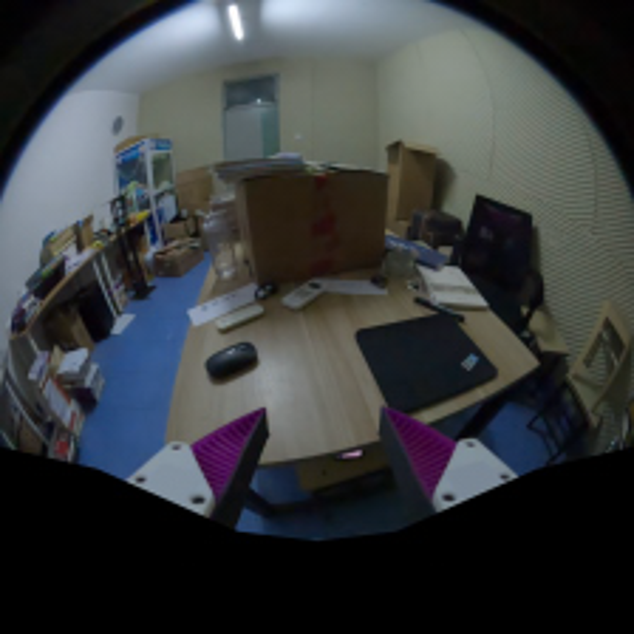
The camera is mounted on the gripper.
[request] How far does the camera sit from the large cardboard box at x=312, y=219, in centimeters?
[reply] Approximately 61.5 centimeters
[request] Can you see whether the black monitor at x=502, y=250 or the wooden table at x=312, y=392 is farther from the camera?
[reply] The black monitor
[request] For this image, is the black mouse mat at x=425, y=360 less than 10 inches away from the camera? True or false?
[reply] False
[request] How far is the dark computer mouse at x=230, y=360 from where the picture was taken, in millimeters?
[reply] Approximately 429 millimeters
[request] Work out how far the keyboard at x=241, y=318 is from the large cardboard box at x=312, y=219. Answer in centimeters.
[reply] Approximately 31.1 centimeters
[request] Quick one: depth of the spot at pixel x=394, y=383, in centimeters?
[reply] Approximately 39.7 centimeters
